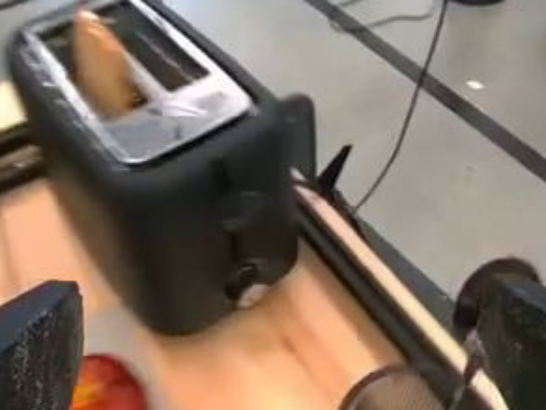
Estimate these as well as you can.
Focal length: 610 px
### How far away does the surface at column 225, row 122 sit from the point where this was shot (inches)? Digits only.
14.9

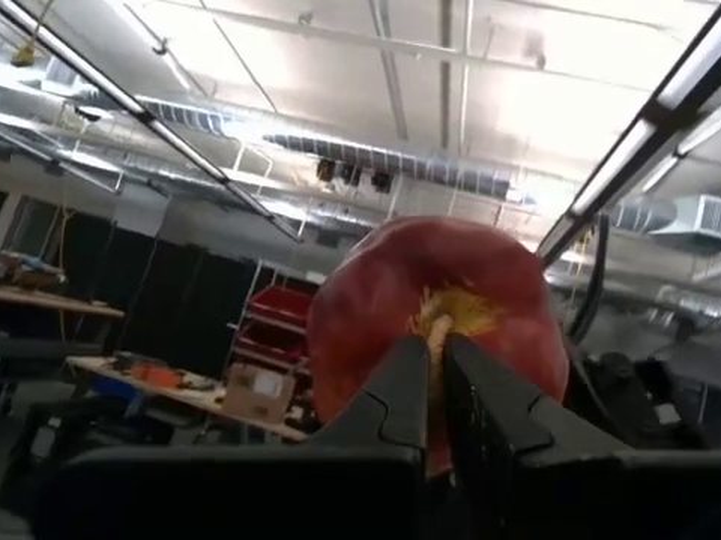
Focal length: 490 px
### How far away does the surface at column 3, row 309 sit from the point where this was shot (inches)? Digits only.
139.5

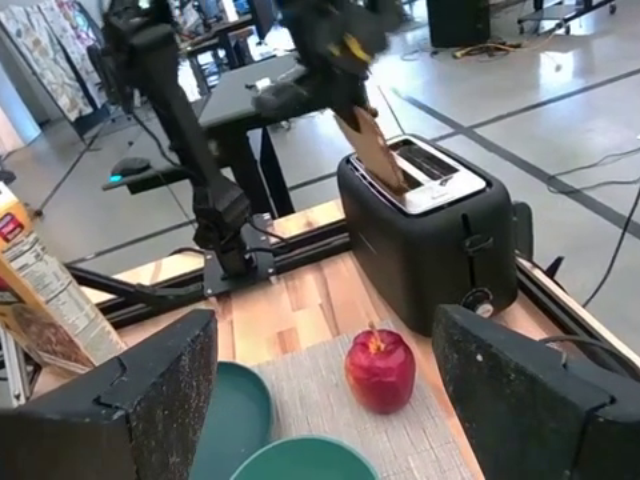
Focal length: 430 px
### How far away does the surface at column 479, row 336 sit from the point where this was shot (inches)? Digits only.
3.3

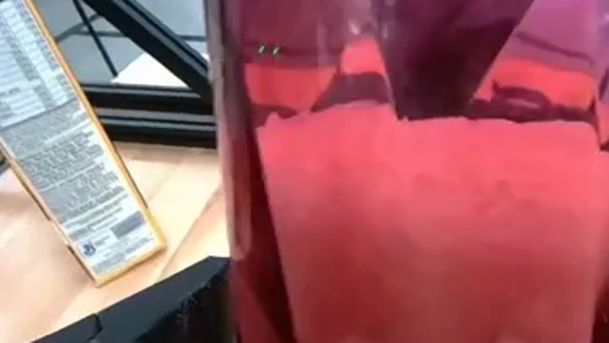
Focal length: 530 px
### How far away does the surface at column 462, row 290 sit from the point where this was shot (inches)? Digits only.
2.6

